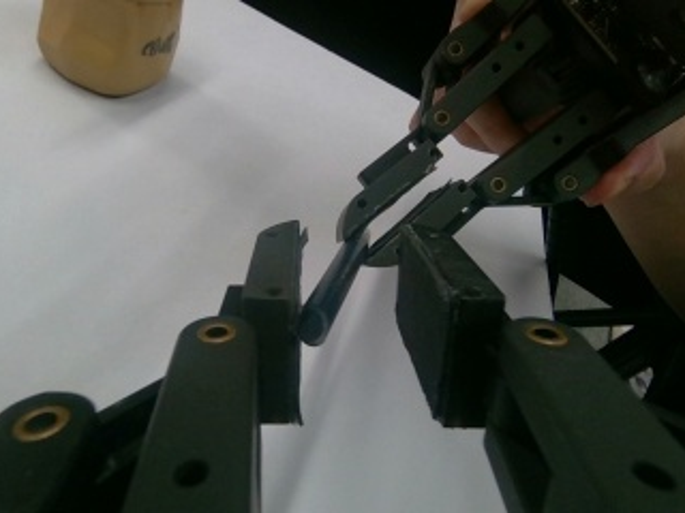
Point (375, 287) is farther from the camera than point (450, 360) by 18 cm.
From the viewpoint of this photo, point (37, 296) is 17 cm away.
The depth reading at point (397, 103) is 45 cm.
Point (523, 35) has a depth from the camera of 15 cm.
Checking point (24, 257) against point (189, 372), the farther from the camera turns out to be point (24, 257).
